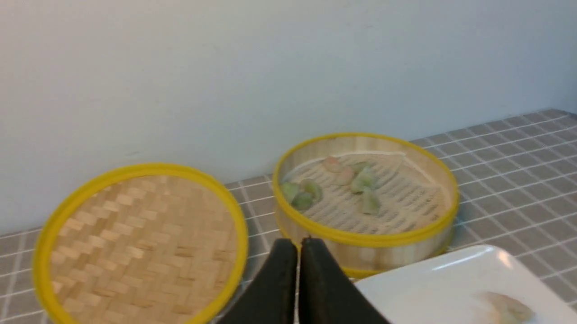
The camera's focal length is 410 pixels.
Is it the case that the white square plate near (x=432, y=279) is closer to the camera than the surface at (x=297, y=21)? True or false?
True.
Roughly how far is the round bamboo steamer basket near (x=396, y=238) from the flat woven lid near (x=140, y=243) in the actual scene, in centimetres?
Close to 33.6 centimetres.
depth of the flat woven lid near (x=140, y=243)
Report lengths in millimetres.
Approximately 551 millimetres.
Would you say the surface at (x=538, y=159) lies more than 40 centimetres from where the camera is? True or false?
True.
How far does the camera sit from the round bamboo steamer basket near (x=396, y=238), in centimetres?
Maybe 49.0 centimetres.
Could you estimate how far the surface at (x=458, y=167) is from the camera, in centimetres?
Close to 75.8 centimetres.
